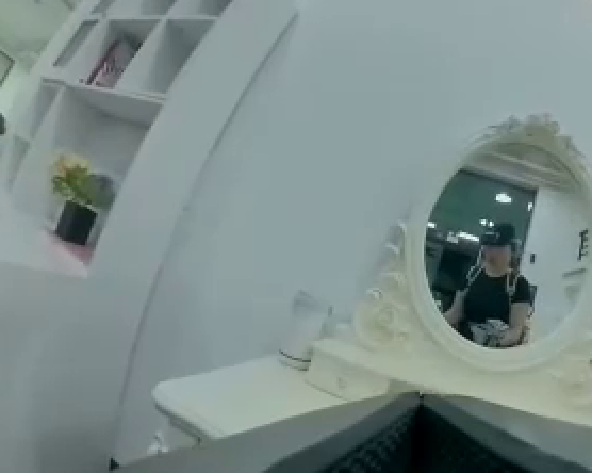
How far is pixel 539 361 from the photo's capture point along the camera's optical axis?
1.881 ft

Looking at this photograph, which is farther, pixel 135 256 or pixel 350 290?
pixel 135 256

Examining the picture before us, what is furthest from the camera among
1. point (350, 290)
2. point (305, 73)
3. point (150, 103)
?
point (305, 73)

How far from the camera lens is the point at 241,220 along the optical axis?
3.367 ft

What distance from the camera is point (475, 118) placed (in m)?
0.82

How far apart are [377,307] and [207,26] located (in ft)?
3.33

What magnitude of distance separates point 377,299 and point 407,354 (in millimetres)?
154

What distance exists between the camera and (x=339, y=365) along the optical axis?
658mm

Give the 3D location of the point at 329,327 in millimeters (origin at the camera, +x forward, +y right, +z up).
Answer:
(811, 76, -229)

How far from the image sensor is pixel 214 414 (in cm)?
47.1

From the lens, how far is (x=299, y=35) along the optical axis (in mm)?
1162

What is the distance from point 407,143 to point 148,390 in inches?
44.03

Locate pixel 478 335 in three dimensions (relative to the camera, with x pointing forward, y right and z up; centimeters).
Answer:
(68.8, 43.4, -25.8)

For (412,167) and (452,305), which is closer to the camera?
(452,305)

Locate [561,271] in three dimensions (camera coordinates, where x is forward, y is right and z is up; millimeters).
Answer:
(639, 677, -102)

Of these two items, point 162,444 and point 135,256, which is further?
point 135,256

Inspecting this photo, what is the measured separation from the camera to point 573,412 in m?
0.51

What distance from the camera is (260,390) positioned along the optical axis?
60.0 centimetres

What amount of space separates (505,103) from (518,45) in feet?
0.93

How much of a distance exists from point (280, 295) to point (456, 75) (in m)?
0.88

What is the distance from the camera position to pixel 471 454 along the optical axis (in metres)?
0.07

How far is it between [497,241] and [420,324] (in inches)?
12.10

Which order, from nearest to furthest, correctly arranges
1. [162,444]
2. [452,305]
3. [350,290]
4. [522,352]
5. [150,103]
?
1. [162,444]
2. [522,352]
3. [452,305]
4. [350,290]
5. [150,103]
